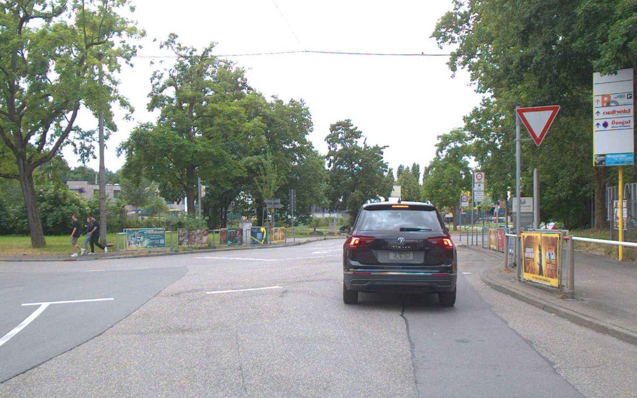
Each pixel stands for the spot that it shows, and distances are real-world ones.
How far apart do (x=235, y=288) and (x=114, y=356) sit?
5.80 m

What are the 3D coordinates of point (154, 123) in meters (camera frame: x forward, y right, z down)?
(35.84, -9.23, -4.03)

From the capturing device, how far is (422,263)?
9416 mm

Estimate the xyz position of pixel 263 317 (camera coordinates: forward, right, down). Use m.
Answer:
(8.76, -0.76, 1.56)

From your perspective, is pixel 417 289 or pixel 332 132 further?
pixel 332 132

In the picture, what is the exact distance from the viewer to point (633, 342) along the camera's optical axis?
7.28 m

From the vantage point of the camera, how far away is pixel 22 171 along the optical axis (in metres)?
30.8

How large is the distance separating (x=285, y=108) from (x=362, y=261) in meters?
51.3

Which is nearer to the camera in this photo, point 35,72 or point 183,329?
point 183,329

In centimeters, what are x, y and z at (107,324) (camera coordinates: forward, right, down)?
(850, -283, 161)

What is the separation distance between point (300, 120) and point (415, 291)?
161 ft

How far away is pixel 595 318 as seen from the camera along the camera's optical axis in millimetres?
8369

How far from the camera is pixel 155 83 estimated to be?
37716 mm

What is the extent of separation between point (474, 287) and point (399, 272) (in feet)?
11.7

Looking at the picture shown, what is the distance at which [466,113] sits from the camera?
3701cm

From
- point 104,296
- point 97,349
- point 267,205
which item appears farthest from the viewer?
point 267,205

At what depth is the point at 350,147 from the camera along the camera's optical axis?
228 feet

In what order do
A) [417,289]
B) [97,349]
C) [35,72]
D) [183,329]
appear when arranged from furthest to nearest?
1. [35,72]
2. [417,289]
3. [183,329]
4. [97,349]

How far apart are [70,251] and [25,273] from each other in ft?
43.1

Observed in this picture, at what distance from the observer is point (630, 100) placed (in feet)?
66.8

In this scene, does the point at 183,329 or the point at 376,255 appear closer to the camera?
the point at 183,329

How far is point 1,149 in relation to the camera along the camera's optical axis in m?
33.9

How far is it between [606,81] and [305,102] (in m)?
42.5
